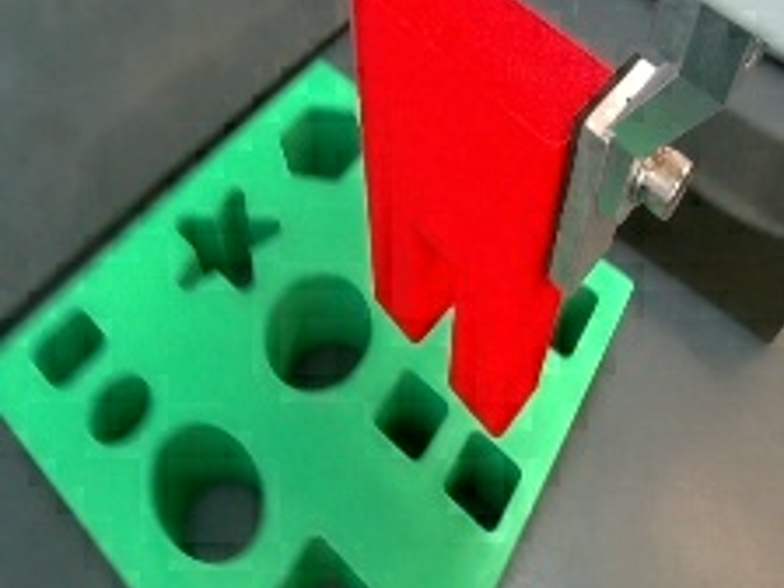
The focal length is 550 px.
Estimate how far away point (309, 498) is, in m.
0.230
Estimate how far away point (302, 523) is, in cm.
22.5
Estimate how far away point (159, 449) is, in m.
0.237
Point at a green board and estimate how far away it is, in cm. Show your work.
Location: (236, 337)
Endpoints: (96, 260), (510, 554)
Apparent size = sqrt((510 - 96)^2 + (554 - 260)^2) = 508 px
Physical size ≈ 23.0 cm
Depth = focal length * physical size / apparent size = 550 * 23.0 / 508 = 24.9 cm
